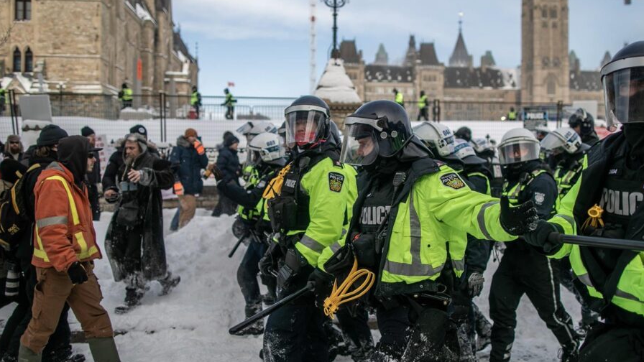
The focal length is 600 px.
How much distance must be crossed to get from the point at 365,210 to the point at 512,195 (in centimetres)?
251

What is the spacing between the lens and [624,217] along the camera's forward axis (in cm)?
275

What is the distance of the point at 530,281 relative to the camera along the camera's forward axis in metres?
5.42

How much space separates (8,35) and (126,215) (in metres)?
2.90

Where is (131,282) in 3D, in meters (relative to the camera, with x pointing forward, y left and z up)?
(7.53, 2.33, -1.24)

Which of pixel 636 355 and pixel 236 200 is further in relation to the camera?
pixel 236 200

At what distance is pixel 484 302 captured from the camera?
7545mm

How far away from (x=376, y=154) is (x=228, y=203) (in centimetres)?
769

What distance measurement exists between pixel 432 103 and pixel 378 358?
71.5 ft

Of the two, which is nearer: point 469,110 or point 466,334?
point 466,334

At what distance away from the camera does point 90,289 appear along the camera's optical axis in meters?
5.12

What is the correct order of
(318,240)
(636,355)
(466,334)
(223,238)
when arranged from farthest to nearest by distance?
(223,238) > (466,334) > (318,240) > (636,355)

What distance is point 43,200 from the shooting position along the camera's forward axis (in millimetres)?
4876

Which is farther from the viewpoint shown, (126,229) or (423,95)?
(423,95)

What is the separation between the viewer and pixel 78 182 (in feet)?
17.4

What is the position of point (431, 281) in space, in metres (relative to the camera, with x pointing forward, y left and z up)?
(3.50, -0.64, -0.59)

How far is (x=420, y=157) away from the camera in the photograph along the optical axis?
3765 millimetres

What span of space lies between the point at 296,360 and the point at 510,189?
2814mm

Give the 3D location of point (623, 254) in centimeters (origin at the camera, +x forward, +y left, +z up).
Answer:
(263, -135, -33)

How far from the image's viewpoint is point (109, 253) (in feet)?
24.6

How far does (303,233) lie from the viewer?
476 centimetres

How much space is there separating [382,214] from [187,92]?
59.9 m

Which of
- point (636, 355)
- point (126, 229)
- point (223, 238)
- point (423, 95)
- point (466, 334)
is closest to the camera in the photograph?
point (636, 355)
